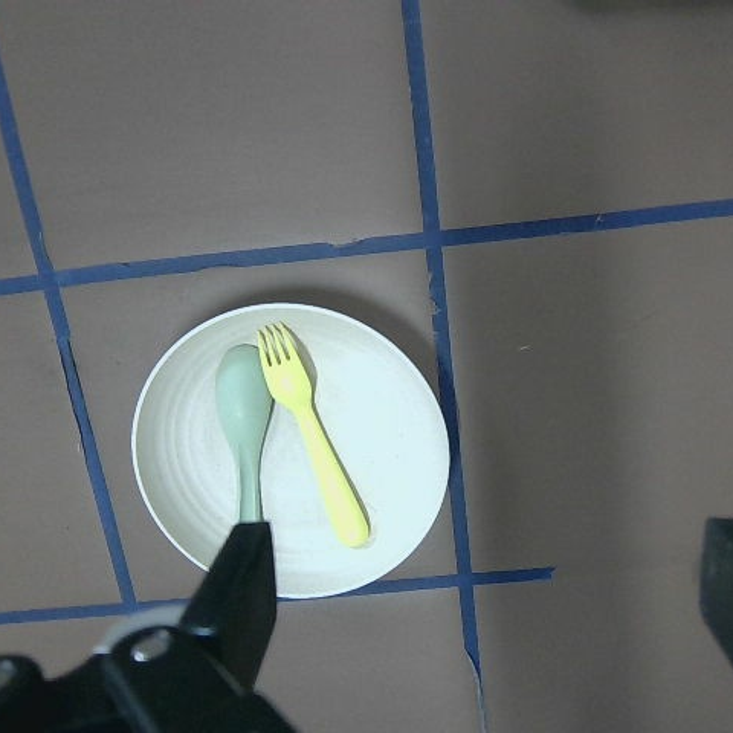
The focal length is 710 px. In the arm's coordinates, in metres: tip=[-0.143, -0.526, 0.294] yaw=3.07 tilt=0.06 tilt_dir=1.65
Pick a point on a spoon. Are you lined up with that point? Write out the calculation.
Spoon: at (245, 403)
Spot straight below the gripper: (460, 302)
Error right in the image ~ -0.134 m
Error up in the image ~ -0.058 m
Image right, in the arm's axes = (cos(yaw), sin(yaw)) = (cos(3.07), sin(3.07)) = (-0.997, 0.072)
Image up, in the arm's axes = (-sin(yaw), cos(yaw)) = (-0.072, -0.997)
Move = error right * image right + error up * image up = -0.134 * (-0.997, 0.072) + (-0.058) * (-0.072, -0.997) = (0.138, 0.048) m
Target = tip + move = (-0.143, -0.526) + (0.138, 0.048) = (-0.005, -0.478) m
Length of the move = sqrt(0.138**2 + 0.048**2) = 0.146 m
Lined up (within 0.02 m)? 0.146 >= 0.02, so no
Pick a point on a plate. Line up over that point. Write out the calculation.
Plate: at (377, 405)
Spot straight below the gripper: (460, 302)
Error right in the image ~ -0.053 m
Error up in the image ~ -0.067 m
Image right, in the arm's axes = (cos(yaw), sin(yaw)) = (cos(3.07), sin(3.07)) = (-0.997, 0.072)
Image up, in the arm's axes = (-sin(yaw), cos(yaw)) = (-0.072, -0.997)
Move = error right * image right + error up * image up = -0.053 * (-0.997, 0.072) + (-0.067) * (-0.072, -0.997) = (0.058, 0.063) m
Target = tip + move = (-0.143, -0.526) + (0.058, 0.063) = (-0.085, -0.463) m
Length of the move = sqrt(0.058**2 + 0.063**2) = 0.086 m
Already lined up (within 0.02 m)? 0.086 >= 0.02, so no
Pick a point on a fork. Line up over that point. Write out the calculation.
Fork: at (289, 382)
Spot straight below the gripper: (460, 302)
Error right in the image ~ -0.105 m
Error up in the image ~ -0.045 m
Image right, in the arm's axes = (cos(yaw), sin(yaw)) = (cos(3.07), sin(3.07)) = (-0.997, 0.072)
Image up, in the arm's axes = (-sin(yaw), cos(yaw)) = (-0.072, -0.997)
Move = error right * image right + error up * image up = -0.105 * (-0.997, 0.072) + (-0.045) * (-0.072, -0.997) = (0.108, 0.037) m
Target = tip + move = (-0.143, -0.526) + (0.108, 0.037) = (-0.035, -0.489) m
Length of the move = sqrt(0.108**2 + 0.037**2) = 0.114 m
Already lined up (within 0.02 m)? 0.114 >= 0.02, so no
